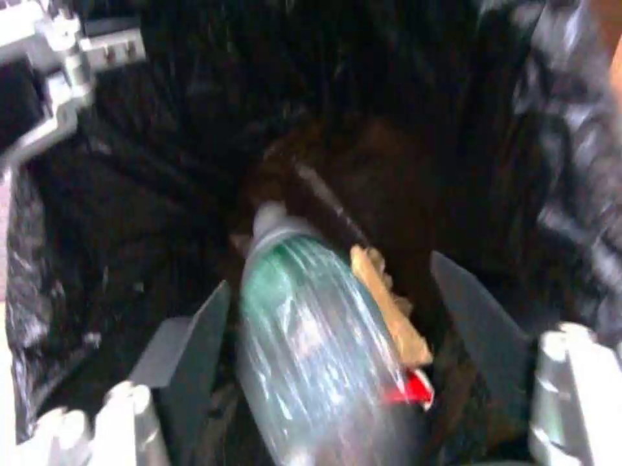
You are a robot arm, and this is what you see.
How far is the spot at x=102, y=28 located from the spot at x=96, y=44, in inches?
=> 0.4 inches
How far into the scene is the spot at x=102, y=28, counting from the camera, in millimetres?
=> 183 millimetres
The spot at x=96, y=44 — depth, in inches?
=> 7.0 inches
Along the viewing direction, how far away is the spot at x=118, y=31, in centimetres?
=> 18.6 centimetres
